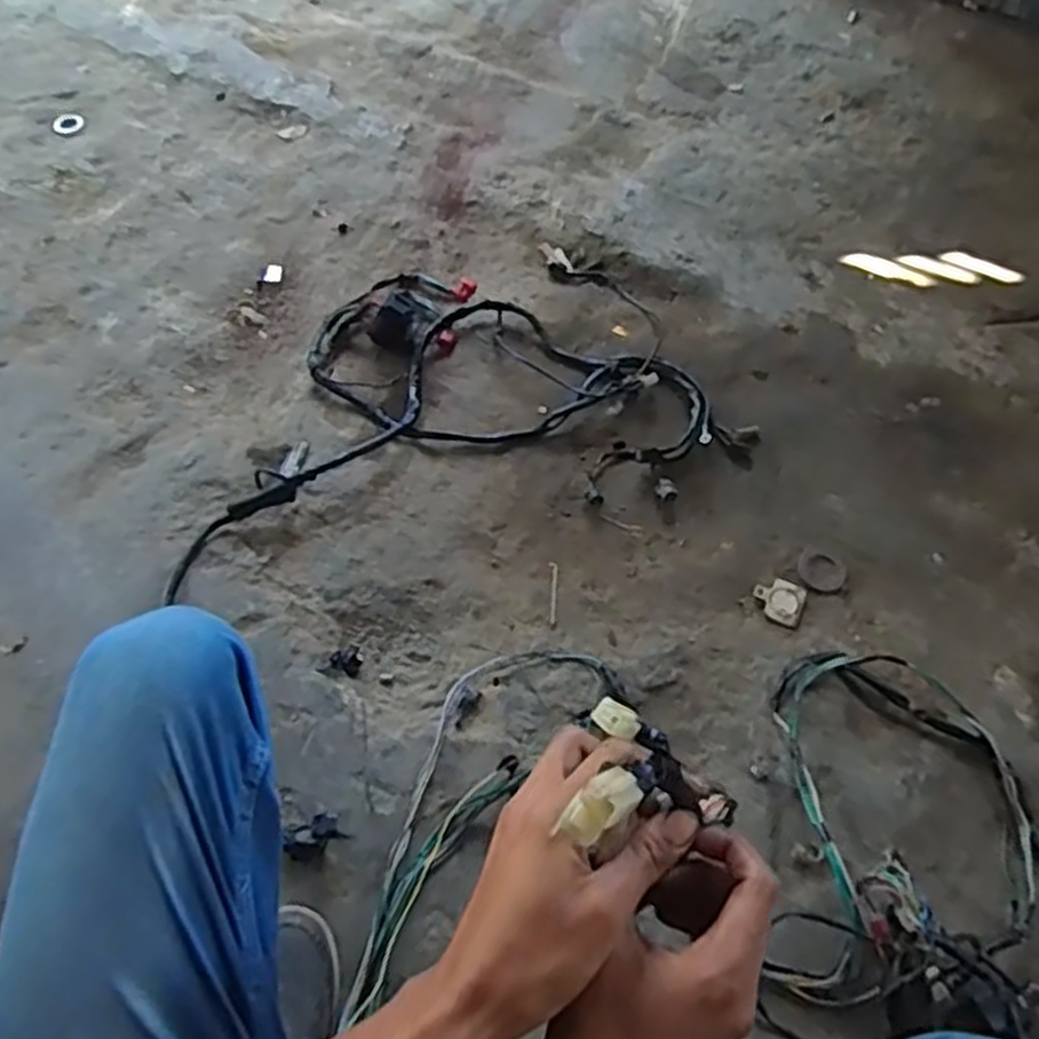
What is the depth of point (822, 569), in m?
0.97
